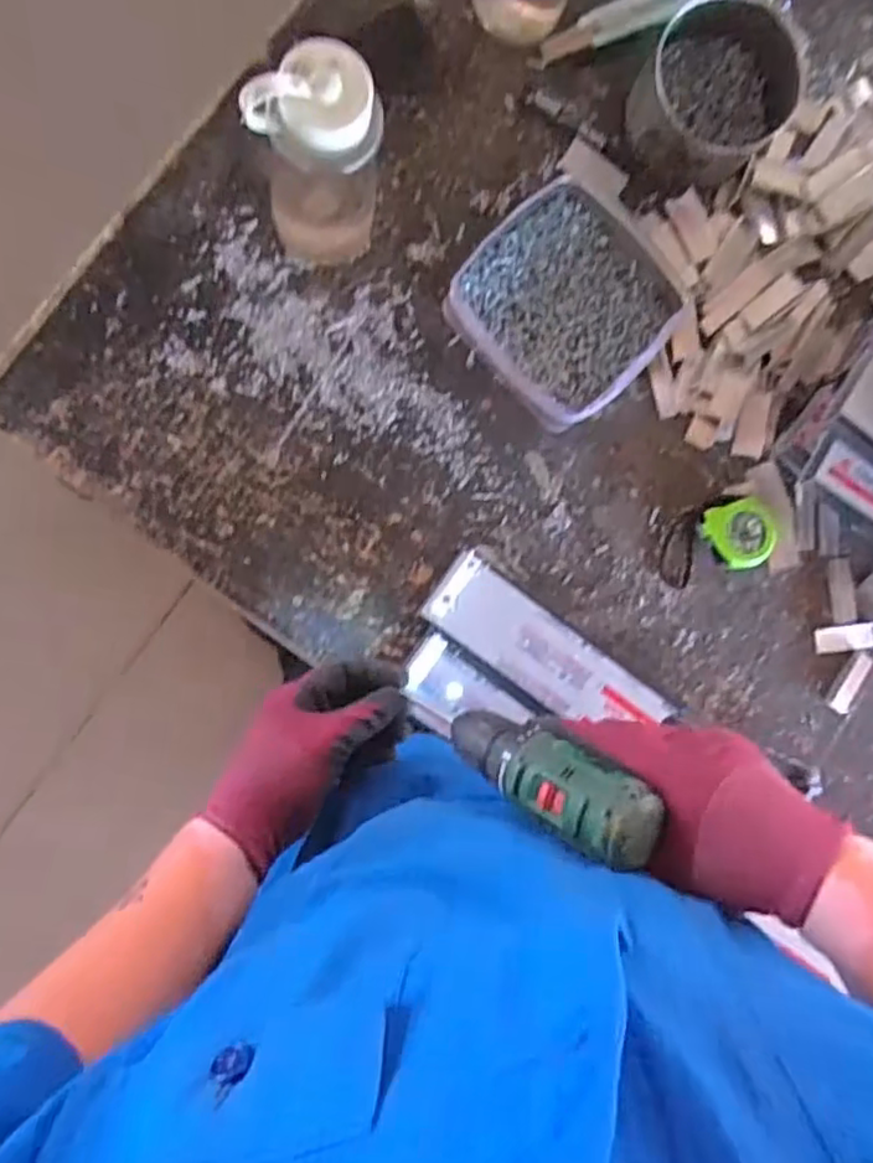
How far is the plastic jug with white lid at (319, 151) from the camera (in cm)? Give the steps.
Opposite edges: (291, 46), (358, 258)
Physical span ≈ 18.6 cm
Span in pixels = √((358 − 291)² + (258 − 46)²) = 222 px
Focal length ≈ 760 px
Distance from the camera = focal length × physical span ÷ span in pixels = 760 × 18.6 ÷ 222 = 63.7 cm
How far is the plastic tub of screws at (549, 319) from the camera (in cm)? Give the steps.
Opposite edges: (493, 374), (638, 230)
Physical span ≈ 20.2 cm
Span in pixels = √((638 − 493)² + (374 − 230)²) = 204 px
Distance from the camera = focal length × physical span ÷ span in pixels = 760 × 20.2 ÷ 204 = 75.3 cm
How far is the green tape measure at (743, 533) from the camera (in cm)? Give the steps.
Opposite edges: (698, 532), (778, 532)
Physical span ≈ 7.9 cm
Span in pixels = 778 − 698 = 80 px
Distance from the camera = focal length × physical span ÷ span in pixels = 760 × 7.9 ÷ 80 = 75.0 cm
